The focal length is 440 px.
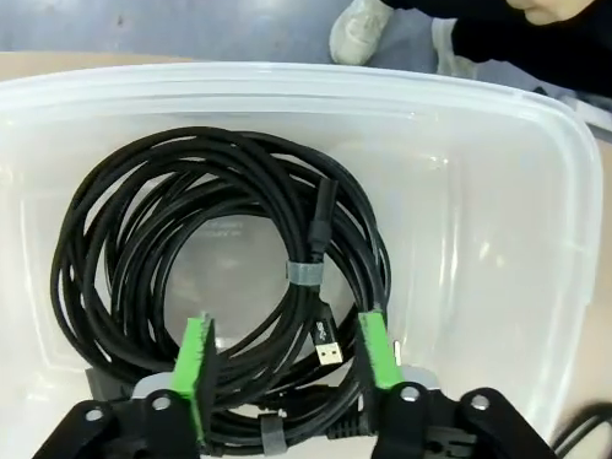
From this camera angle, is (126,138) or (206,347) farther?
(126,138)

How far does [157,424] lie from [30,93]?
0.369ft

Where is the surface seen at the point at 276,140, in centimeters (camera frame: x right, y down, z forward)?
(-1.5, -4.4, 21.8)

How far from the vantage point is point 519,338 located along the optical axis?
0.691 ft

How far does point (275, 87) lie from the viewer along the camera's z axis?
144 mm

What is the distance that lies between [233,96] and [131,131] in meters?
0.099

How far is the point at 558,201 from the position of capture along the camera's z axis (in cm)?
18.0

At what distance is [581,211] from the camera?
0.557ft

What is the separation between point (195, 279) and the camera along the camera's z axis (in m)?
0.255

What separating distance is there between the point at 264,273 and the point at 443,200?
11.8cm

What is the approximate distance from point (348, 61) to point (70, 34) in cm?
66.4

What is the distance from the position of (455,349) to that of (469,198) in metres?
0.098

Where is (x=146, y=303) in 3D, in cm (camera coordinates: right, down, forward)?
(-8.4, 4.0, 22.3)

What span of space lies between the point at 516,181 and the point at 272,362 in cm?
15.4

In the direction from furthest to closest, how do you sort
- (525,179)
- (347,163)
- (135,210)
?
(347,163) > (135,210) > (525,179)

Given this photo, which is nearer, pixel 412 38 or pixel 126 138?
pixel 126 138

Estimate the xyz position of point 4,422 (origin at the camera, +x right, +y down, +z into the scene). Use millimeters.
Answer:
(-189, 125, 216)

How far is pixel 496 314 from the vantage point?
23.2 cm

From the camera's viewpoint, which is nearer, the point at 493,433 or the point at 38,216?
the point at 493,433

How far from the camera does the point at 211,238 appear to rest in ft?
0.824

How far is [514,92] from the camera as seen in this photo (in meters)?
0.149

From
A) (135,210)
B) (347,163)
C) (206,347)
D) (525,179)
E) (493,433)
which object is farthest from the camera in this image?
(347,163)

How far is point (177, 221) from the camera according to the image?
8.70 inches
